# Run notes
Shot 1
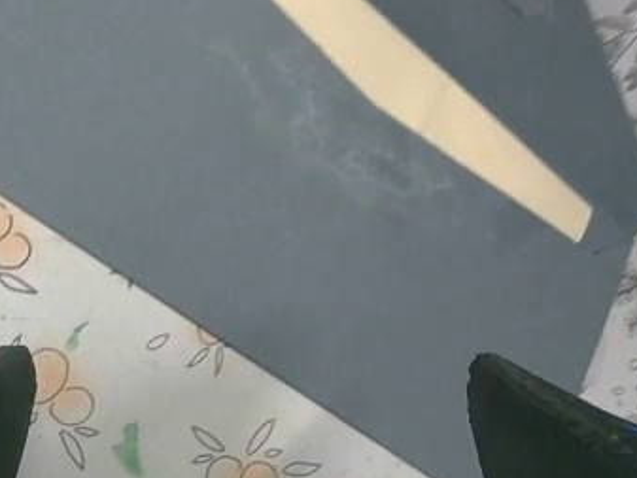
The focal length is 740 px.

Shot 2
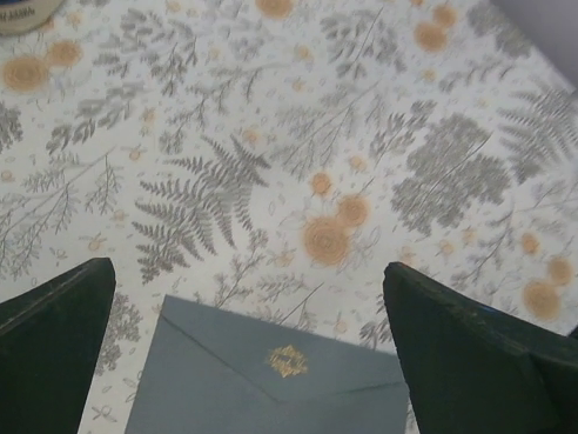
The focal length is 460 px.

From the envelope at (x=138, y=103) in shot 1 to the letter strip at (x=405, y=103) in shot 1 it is 82 millimetres.
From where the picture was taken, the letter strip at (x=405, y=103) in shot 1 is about 225 millimetres away.
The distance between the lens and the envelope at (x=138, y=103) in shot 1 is 183 millimetres.
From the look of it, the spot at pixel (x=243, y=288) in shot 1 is 190 millimetres from the camera.
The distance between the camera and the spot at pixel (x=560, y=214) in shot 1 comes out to 251 millimetres.
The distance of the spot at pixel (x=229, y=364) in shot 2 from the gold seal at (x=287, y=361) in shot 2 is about 48 millimetres.
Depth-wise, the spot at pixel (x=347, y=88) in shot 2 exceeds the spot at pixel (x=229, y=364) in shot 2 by 117 millimetres.
